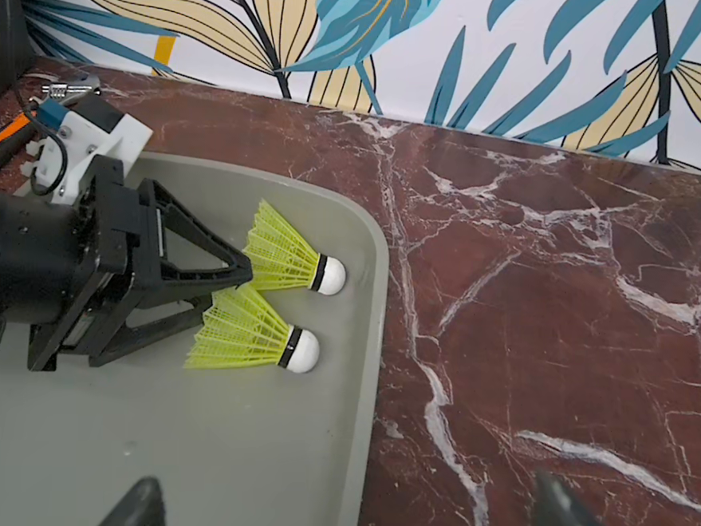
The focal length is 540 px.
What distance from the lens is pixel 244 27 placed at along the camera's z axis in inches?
22.71

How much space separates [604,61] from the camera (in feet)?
1.80

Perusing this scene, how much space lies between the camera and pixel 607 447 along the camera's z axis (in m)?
0.36

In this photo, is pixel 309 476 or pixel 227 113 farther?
pixel 227 113

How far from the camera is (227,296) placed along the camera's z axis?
1.121ft

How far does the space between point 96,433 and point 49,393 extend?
0.135 ft

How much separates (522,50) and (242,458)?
46.1 cm

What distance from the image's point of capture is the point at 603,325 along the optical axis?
42.0 cm

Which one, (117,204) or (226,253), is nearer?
(117,204)

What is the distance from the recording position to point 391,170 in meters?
0.52

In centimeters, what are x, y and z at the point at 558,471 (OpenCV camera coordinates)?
(12.5, 11.4, 34.1)

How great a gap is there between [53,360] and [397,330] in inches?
8.58

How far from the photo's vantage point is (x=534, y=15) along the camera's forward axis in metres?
0.53

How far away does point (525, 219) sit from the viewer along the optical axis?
492mm

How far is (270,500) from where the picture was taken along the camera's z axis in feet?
1.01

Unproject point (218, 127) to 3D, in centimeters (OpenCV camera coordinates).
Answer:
(-13.6, -13.3, 54.2)

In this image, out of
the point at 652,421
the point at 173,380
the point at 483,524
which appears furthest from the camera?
the point at 652,421

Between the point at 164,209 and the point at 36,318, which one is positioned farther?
the point at 164,209

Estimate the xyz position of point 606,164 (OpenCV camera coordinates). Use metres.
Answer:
(0.272, -0.101, 0.567)

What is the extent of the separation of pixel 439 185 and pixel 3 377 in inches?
14.65

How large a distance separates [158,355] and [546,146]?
0.44m

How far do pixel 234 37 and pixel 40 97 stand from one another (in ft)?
0.69

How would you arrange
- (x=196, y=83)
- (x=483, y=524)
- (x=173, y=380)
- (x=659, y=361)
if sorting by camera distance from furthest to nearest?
1. (x=196, y=83)
2. (x=659, y=361)
3. (x=173, y=380)
4. (x=483, y=524)
